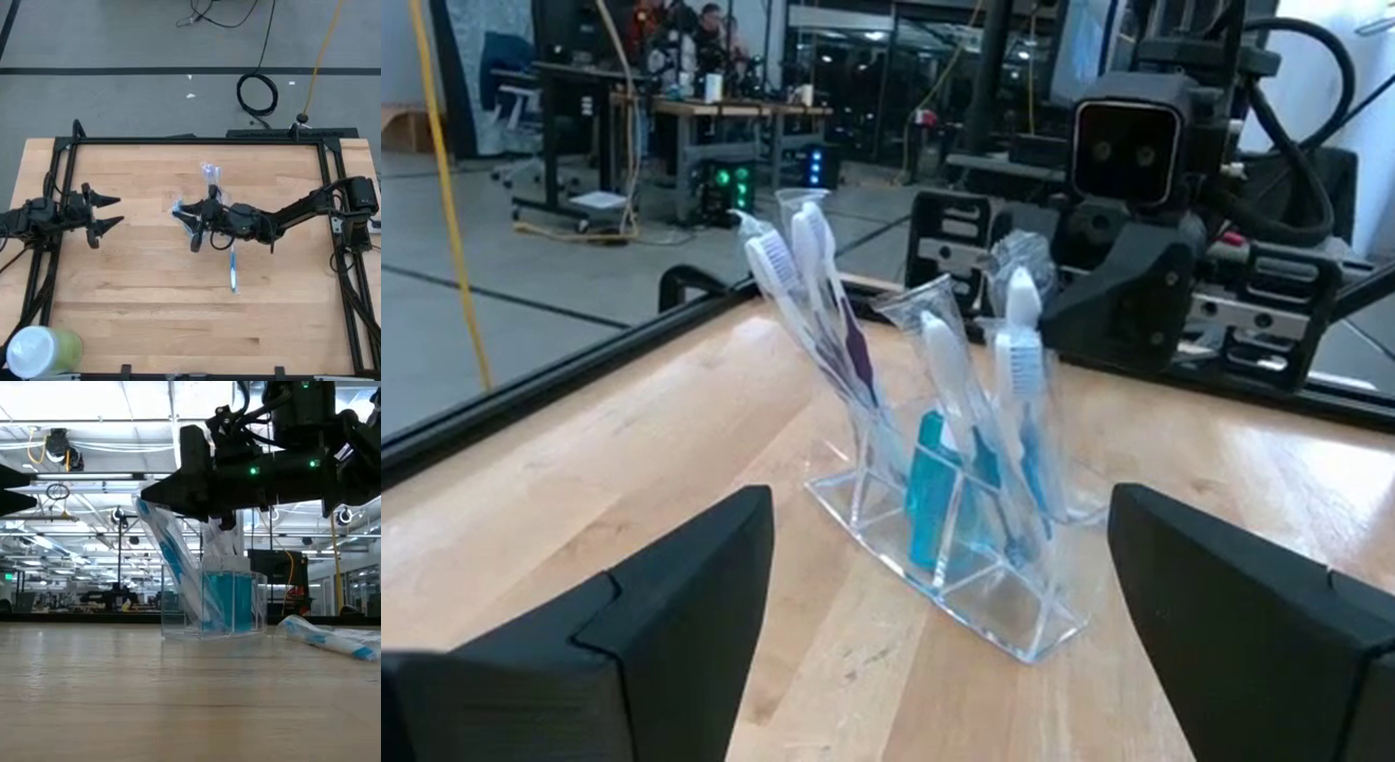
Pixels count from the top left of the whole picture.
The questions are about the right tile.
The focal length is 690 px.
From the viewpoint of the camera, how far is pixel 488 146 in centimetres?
412.3

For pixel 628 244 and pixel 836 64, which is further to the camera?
pixel 836 64

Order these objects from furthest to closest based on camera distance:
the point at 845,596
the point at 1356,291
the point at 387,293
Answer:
the point at 387,293
the point at 1356,291
the point at 845,596

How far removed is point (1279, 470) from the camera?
53.4 centimetres

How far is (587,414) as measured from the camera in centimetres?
47.5

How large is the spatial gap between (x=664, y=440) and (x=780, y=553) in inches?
5.39

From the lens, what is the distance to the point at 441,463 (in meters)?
0.402

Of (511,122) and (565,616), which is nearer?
(565,616)

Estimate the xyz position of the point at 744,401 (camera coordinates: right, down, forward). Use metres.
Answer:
(-0.109, 0.016, 0.522)

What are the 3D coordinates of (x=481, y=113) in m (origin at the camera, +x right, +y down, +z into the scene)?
(-2.449, -1.607, 4.046)

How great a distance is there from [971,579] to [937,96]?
3864 millimetres

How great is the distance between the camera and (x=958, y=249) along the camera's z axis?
0.336m

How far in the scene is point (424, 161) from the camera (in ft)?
14.705

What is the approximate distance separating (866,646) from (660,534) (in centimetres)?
13.0

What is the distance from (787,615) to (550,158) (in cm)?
378.7

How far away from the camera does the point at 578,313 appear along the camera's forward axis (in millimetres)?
2535

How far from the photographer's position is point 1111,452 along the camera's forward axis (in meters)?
0.527
